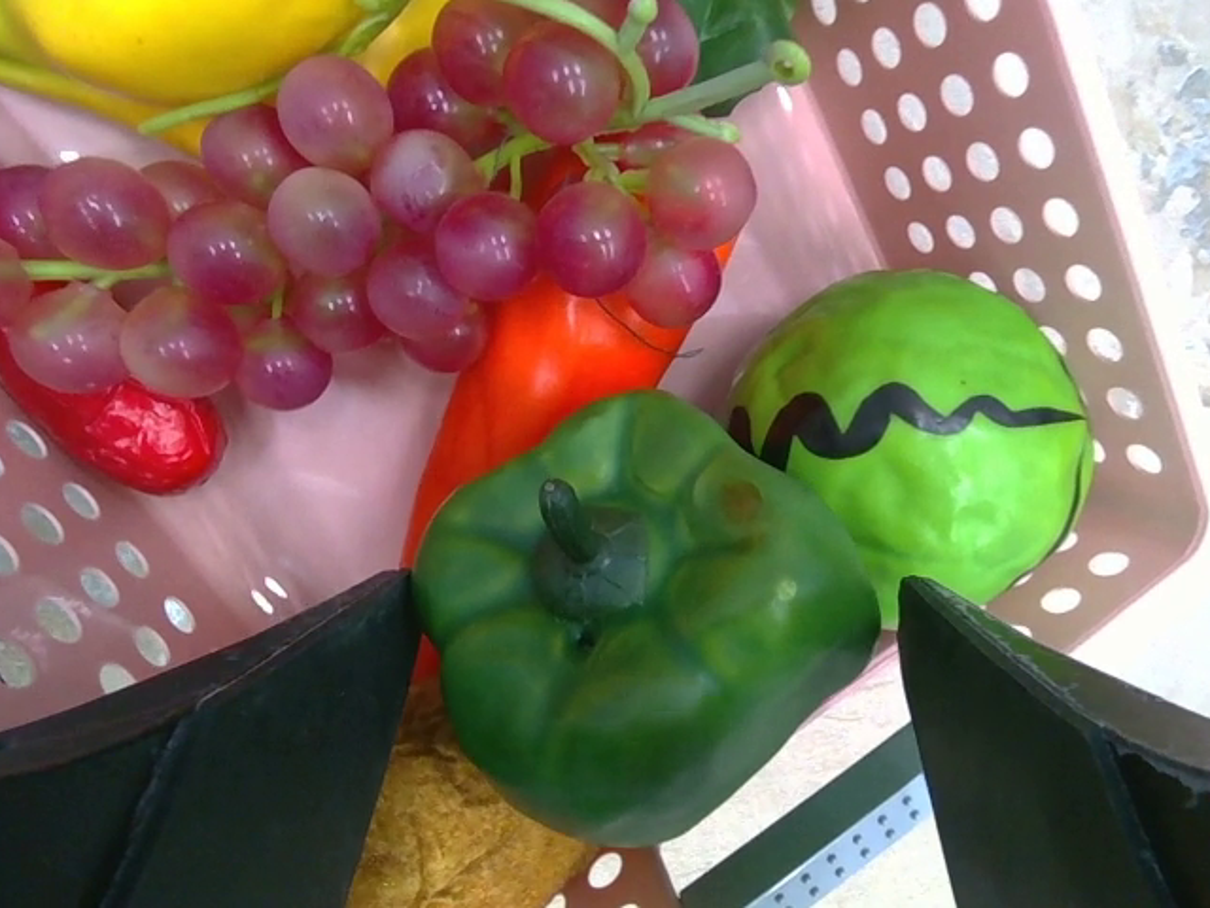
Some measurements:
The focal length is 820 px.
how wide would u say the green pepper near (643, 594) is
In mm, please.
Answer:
64
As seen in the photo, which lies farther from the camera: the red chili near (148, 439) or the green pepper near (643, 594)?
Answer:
red chili
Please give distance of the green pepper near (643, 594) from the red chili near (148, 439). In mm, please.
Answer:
111
